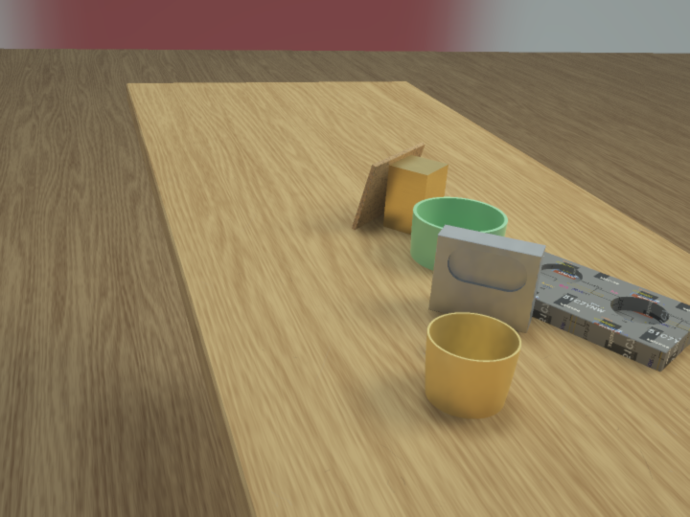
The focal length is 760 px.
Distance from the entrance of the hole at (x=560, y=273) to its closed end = 5 mm
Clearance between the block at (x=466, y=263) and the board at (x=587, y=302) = 7 mm
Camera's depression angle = 25 degrees
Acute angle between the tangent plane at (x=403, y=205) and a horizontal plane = 90 degrees
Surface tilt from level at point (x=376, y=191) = 76 degrees
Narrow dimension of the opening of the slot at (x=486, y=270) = 29 mm
